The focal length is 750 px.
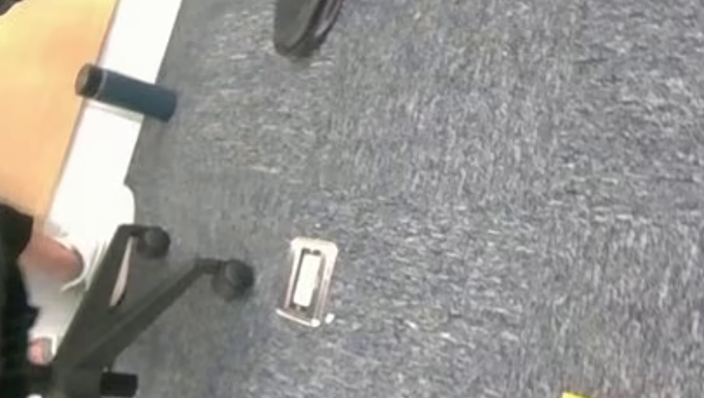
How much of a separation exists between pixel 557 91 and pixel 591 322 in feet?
0.699

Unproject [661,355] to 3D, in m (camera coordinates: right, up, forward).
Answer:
(0.225, -0.114, 0.522)

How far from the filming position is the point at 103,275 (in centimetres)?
128.5

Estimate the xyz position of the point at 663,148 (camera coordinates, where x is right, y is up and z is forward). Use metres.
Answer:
(0.244, 0.039, 0.558)

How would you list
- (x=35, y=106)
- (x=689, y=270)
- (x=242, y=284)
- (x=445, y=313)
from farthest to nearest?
(x=35, y=106), (x=242, y=284), (x=445, y=313), (x=689, y=270)

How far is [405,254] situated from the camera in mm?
780

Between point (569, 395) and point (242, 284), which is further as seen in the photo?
point (242, 284)

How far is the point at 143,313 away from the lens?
105.8cm

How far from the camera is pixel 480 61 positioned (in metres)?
0.752

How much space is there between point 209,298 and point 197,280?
58 mm

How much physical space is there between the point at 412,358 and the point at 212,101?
67.3 centimetres

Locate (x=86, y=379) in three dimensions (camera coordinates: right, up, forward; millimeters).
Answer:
(-353, -244, 1082)

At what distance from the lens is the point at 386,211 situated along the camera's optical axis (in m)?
0.822

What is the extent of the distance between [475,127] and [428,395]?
26.2cm

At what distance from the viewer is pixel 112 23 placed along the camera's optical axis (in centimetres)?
151.0

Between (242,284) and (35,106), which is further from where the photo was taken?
(35,106)

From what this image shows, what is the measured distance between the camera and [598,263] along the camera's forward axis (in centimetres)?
58.4

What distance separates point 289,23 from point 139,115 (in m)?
0.547

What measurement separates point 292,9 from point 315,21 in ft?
0.190

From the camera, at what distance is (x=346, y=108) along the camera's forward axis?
0.933 meters

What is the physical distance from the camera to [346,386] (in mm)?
814

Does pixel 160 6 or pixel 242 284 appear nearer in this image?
pixel 242 284

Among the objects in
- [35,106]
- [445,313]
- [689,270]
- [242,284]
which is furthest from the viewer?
[35,106]
